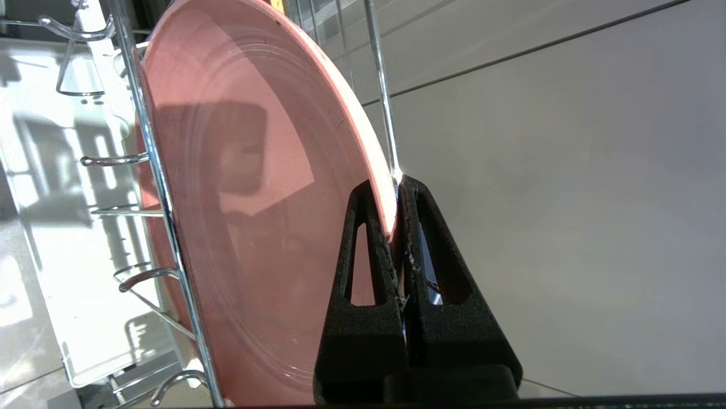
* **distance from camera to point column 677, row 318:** 10 inches
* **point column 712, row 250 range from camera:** 10 inches
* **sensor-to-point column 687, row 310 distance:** 10 inches
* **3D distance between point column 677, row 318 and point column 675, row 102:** 6 inches
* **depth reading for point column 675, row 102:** 9 inches
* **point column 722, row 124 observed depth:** 9 inches
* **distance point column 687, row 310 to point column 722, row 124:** 5 inches
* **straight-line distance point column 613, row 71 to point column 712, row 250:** 5 inches
